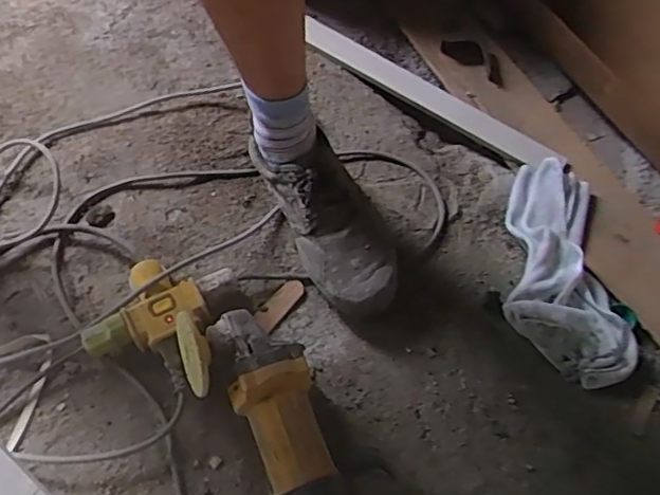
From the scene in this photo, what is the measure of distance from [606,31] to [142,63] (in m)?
0.559

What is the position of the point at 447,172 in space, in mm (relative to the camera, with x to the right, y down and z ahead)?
(144, -91, 757)

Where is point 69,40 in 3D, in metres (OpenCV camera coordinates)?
(-0.349, -0.277, 0.828)

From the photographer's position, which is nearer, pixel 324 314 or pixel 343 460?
pixel 343 460

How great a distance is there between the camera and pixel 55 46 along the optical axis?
826mm

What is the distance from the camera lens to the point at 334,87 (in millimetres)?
785

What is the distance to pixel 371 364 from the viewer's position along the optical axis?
620mm

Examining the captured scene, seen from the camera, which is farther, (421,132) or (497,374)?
(421,132)

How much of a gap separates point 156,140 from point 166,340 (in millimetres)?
273

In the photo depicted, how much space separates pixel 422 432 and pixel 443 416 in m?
0.026

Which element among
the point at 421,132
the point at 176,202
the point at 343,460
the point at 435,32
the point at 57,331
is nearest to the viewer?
the point at 343,460

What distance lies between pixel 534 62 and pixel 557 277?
331 millimetres

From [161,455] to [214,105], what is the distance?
1.390 ft

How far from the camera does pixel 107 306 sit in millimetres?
653

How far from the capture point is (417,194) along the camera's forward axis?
0.712m

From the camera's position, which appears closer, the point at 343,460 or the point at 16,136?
the point at 343,460

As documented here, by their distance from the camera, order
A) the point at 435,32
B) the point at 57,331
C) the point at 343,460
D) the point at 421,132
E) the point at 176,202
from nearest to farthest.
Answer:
the point at 343,460 → the point at 57,331 → the point at 176,202 → the point at 421,132 → the point at 435,32

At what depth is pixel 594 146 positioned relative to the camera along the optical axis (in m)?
0.795

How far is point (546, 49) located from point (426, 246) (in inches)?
14.24

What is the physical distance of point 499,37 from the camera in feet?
2.832

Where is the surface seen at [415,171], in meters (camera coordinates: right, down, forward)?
(0.099, -0.088, 0.719)

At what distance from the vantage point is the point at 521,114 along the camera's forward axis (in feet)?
2.652

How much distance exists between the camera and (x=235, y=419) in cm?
58.9
